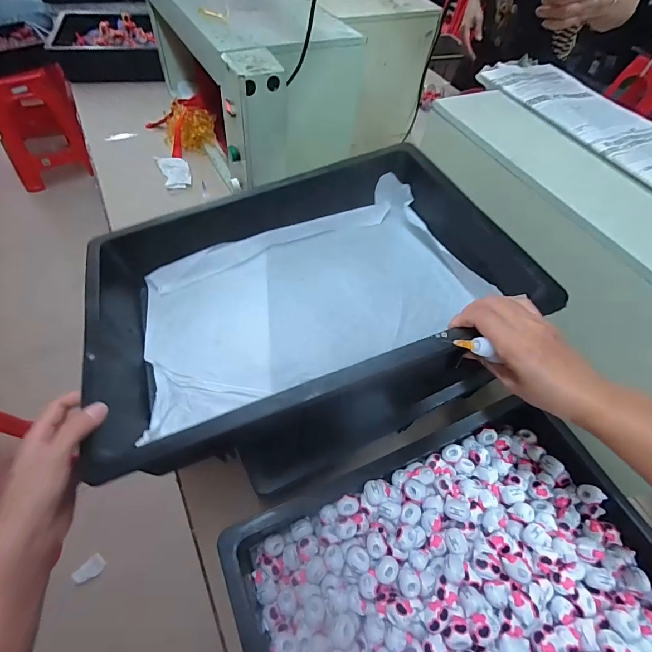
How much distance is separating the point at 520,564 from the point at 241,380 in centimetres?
34.9

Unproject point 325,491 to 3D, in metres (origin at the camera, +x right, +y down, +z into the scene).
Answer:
(-0.001, 0.202, 0.435)

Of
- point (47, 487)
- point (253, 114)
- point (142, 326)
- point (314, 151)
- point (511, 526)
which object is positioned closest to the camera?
point (47, 487)

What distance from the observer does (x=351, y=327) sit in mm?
447

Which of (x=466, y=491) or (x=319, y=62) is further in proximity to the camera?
(x=319, y=62)

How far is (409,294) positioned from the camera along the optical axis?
18.11 inches

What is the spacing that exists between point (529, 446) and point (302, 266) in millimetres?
396

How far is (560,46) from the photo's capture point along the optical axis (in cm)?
99.5

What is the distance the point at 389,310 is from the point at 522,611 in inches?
12.95

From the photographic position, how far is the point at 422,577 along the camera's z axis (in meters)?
0.375

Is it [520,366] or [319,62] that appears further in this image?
[319,62]

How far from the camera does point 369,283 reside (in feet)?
1.576

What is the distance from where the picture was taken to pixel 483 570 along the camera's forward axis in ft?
1.180

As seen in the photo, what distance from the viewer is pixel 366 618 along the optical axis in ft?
1.185

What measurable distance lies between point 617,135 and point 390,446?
0.551m

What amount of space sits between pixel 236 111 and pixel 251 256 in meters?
0.273

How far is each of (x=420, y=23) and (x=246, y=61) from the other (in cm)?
48.9

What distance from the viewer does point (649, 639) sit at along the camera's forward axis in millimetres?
366

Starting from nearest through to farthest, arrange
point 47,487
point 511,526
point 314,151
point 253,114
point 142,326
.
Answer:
point 47,487
point 511,526
point 142,326
point 253,114
point 314,151

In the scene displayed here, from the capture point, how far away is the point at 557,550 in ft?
1.291

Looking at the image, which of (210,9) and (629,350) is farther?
(210,9)

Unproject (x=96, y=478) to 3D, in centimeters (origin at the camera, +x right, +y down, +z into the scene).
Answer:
(-18.3, 12.1, 27.9)

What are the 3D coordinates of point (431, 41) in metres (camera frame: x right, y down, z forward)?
(0.247, -0.673, 0.854)
